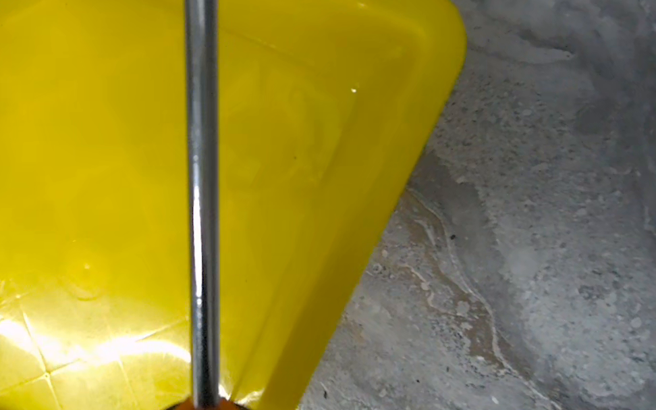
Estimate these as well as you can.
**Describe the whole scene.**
A yellow plastic tray-like object with a rounded corner rests on a grey, stone-patterned surface. A shiny metal rod runs from top to bottom in front of it, with a bit of something orange at its lower end. Bright light reflects off the lower left of the yellow plastic.

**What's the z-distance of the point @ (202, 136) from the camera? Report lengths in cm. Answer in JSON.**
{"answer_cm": 7.2}

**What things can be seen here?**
Yellow plastic tray, metal rod, grey stone-look surface

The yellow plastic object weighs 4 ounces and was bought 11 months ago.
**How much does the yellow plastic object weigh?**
4 ounces

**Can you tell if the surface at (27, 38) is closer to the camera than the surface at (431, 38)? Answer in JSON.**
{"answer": false}

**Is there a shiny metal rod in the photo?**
Yes, a shiny metal rod is in view.

